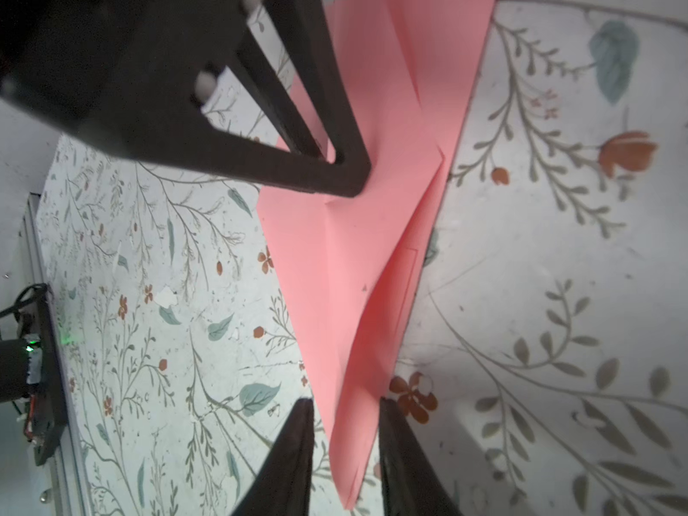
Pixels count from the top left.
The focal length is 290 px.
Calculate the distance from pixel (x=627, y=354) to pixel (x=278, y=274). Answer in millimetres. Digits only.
128

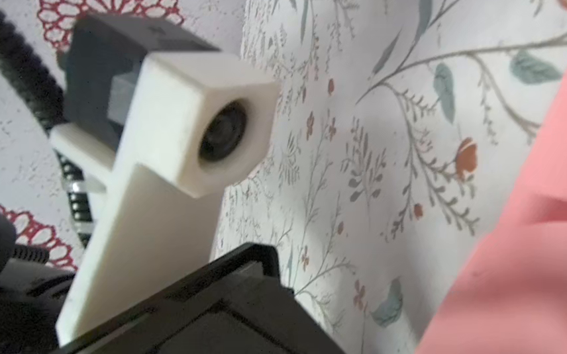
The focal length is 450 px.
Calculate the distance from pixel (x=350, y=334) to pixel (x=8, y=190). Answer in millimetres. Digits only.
629

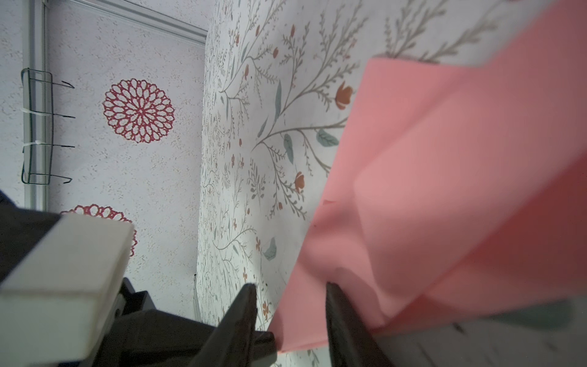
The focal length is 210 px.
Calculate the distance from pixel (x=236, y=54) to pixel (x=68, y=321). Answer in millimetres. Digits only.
294

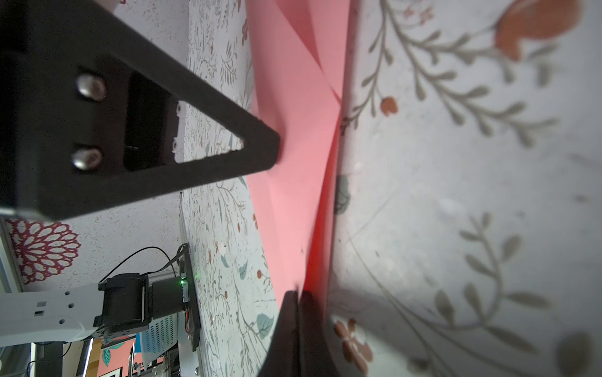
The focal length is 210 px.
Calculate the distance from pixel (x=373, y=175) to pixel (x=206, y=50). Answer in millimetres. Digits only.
322

